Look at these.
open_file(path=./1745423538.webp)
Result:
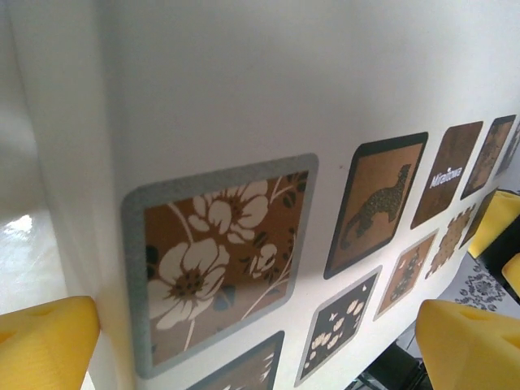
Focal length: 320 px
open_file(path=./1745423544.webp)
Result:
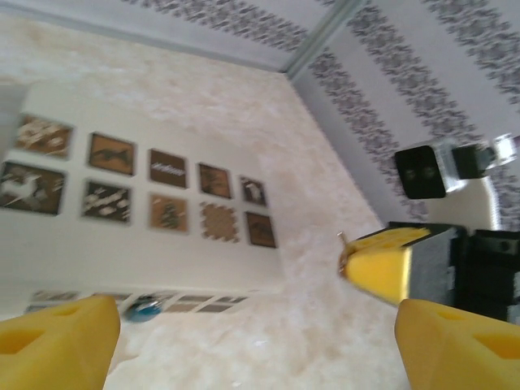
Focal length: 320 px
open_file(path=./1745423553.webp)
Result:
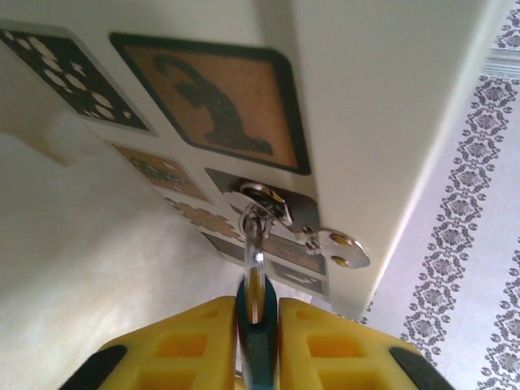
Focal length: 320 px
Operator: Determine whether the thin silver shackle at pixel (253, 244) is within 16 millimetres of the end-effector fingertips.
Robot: no
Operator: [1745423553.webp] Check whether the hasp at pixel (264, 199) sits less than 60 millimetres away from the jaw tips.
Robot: yes
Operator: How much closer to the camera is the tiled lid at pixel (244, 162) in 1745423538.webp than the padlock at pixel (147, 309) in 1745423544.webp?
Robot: 200 millimetres
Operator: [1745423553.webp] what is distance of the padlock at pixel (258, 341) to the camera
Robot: 74 millimetres
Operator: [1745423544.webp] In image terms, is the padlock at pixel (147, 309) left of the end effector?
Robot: yes
